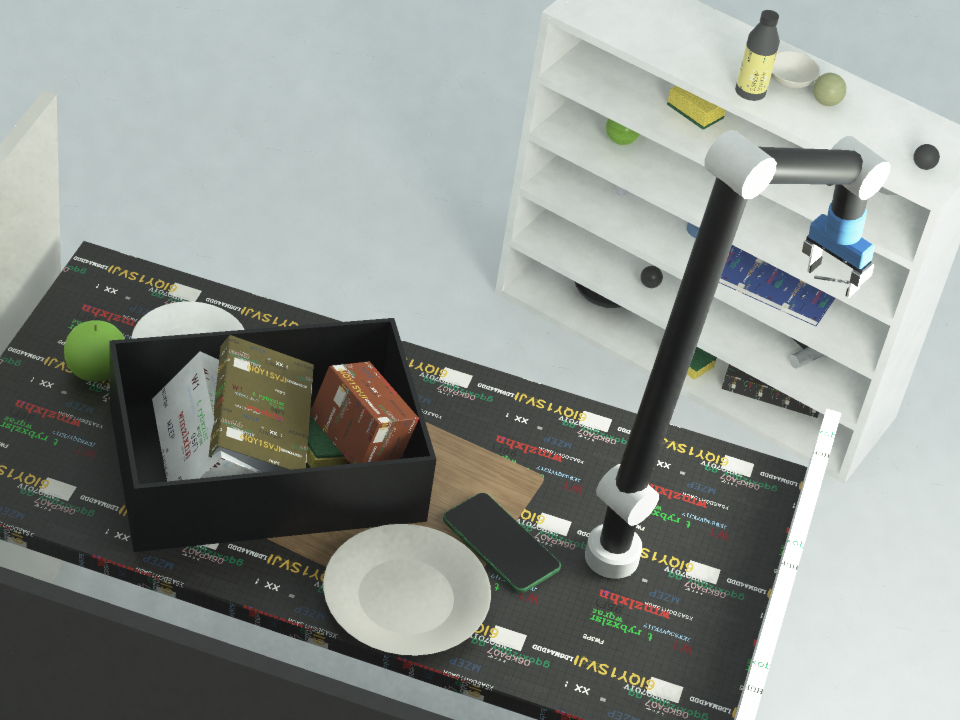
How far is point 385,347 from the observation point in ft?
9.564

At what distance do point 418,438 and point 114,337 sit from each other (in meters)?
0.440

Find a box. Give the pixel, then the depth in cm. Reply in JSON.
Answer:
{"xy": [363, 414], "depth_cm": 272.0}

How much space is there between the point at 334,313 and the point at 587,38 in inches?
30.43

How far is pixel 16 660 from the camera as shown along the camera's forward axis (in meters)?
2.329

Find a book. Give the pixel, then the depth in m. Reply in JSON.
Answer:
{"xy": [261, 406], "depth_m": 2.735}

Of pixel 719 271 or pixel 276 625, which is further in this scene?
pixel 276 625

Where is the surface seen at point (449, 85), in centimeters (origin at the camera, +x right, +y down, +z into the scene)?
(-6.7, -59.9, 468.5)

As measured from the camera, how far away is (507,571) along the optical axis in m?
2.742

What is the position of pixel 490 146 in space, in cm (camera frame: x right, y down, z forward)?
(2.2, -45.2, 455.1)

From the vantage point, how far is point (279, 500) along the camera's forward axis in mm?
2698

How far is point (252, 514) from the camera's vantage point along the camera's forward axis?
270.5 cm

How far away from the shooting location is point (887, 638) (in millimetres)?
3717

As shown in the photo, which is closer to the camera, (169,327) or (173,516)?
(173,516)

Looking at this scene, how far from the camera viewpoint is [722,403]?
405.9 cm

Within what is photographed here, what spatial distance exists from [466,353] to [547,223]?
30.6cm

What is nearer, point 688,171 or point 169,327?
point 169,327

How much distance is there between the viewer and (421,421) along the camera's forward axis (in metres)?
2.757

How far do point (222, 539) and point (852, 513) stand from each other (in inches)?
61.47
